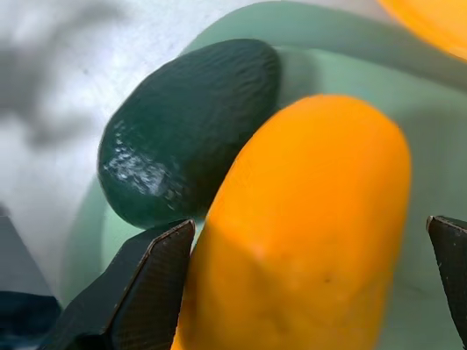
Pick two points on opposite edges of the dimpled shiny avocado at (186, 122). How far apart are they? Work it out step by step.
Real size: about 8.1 cm
Edges: (123, 217), (243, 39)
Size in pixels = sqrt((243 - 123)^2 + (217 - 39)^2) = 215 px
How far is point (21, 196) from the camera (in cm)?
23.2
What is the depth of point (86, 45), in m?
0.226
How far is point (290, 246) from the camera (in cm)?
7.5
